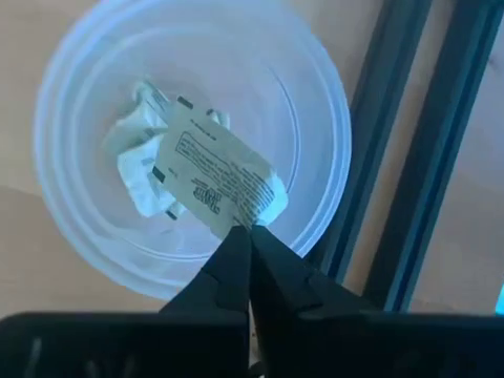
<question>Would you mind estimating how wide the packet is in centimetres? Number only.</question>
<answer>3.1</answer>
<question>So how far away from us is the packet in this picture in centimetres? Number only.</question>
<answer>11.6</answer>
